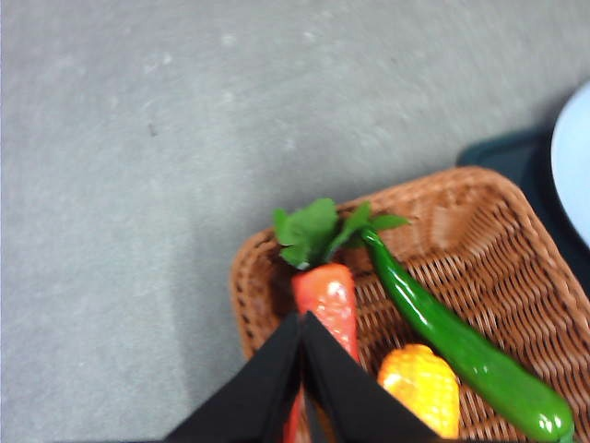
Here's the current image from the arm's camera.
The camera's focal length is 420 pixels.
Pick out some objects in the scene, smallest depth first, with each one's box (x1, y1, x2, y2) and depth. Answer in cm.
- yellow toy vegetable: [378, 344, 460, 438]; 24.1 cm
- red toy carrot: [274, 198, 407, 443]; 27.2 cm
- brown wicker basket: [230, 167, 590, 443]; 30.3 cm
- dark teal tray: [457, 129, 590, 296]; 35.5 cm

